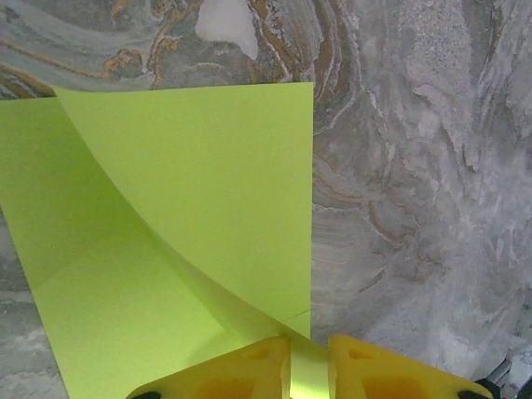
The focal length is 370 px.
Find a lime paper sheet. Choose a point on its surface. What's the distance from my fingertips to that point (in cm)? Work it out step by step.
Where the fingertips would meet: at (307, 356), depth ≈ 9.3 cm
Lime paper sheet: at (156, 206), depth ≈ 10.2 cm
Forward = object depth - fingertip depth = 10.2 - 9.3 = 0.9 cm
Right of the fingertips ≈ -4.3 cm
Down from the fingertips ≈ -3.8 cm
Total distance = √(forward² + right² + down²) = √(0.9² + (-4.3)² + (-3.8)²) = 5.8 cm
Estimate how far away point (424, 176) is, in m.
0.215
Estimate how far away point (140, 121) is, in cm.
9.4
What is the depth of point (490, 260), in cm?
36.4
